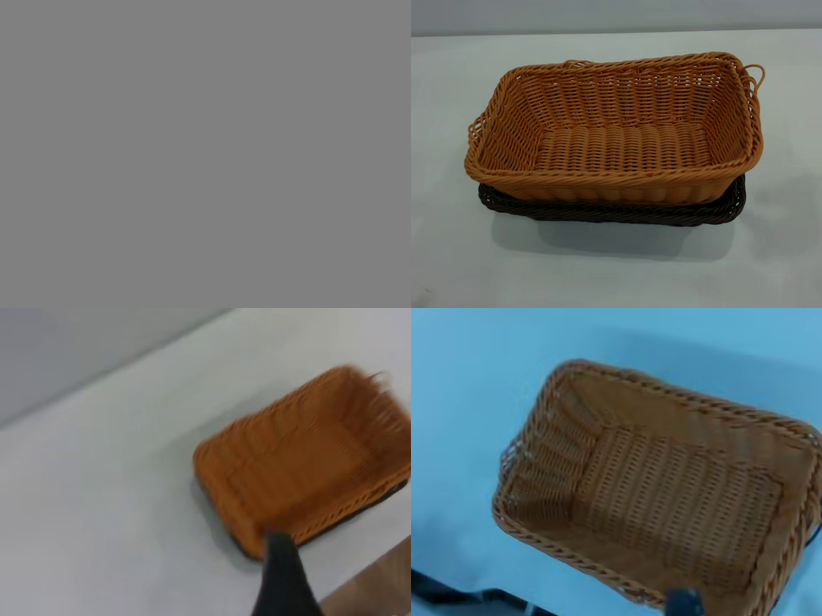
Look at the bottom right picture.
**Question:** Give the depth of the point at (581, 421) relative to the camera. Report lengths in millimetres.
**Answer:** Depth: 625mm.

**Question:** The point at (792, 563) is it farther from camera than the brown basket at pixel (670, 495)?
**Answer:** No

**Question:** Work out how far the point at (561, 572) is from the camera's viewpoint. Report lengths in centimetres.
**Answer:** Maybe 65.2cm.

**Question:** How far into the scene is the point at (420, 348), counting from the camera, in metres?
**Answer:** Looks like 0.807m.

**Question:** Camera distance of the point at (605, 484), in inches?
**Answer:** Around 25.2in.

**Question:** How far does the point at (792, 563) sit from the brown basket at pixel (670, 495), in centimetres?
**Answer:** I get 19.0cm.

